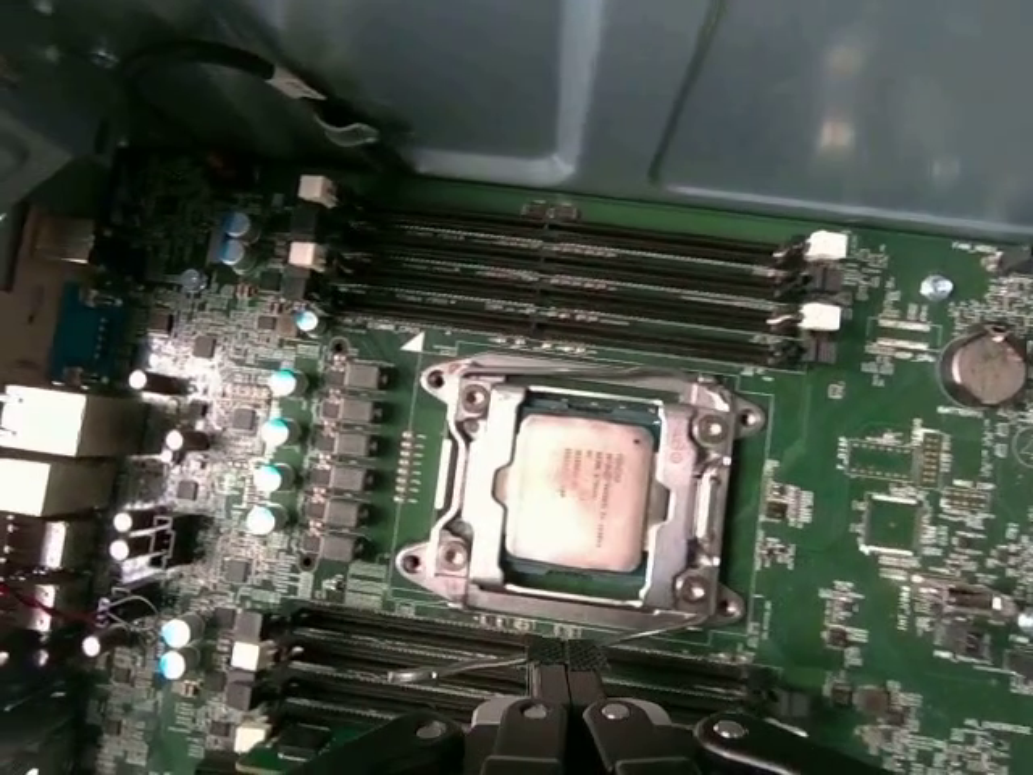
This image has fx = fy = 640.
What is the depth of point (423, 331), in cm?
19.7
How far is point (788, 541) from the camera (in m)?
0.188
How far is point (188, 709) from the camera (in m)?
0.192
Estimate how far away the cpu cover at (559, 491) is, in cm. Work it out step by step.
Physical size ≈ 8.3 cm
Opposite edges: (441, 478), (723, 511)
Apparent size = √((723 - 441)² + (511 - 478)²) = 284 px
Depth = focal length · physical size / apparent size = 640 · 8.3 / 284 = 18.7 cm
